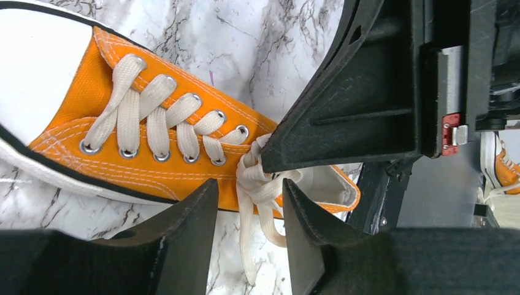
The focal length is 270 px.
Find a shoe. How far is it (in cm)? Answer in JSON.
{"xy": [119, 129], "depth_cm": 13.0}
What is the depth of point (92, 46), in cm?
12.4
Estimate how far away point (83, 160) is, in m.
0.129
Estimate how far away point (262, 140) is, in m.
0.164
